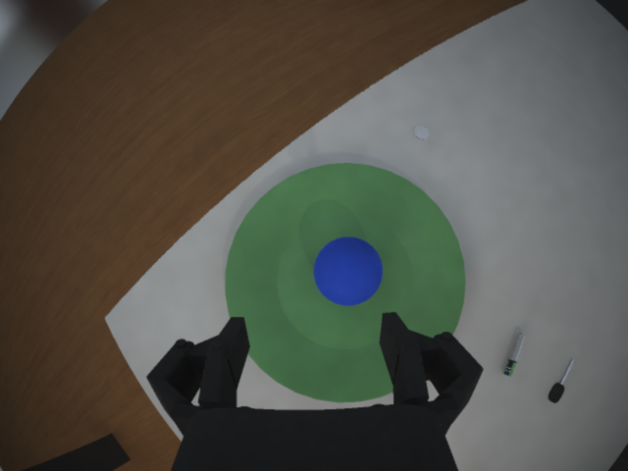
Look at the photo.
From where this photo was taken, how far away is the battery at pixel (514, 354)?
[A] 387 mm
[B] 208 mm
B
Can you tell how far the plate at pixel (289, 297) is from the camera?
[A] 470 mm
[B] 252 mm
[C] 878 mm
[D] 1640 mm
B
Any idea how far the key at pixel (559, 387) is from the battery at pixel (514, 354)?
[A] 100 mm
[B] 142 mm
A
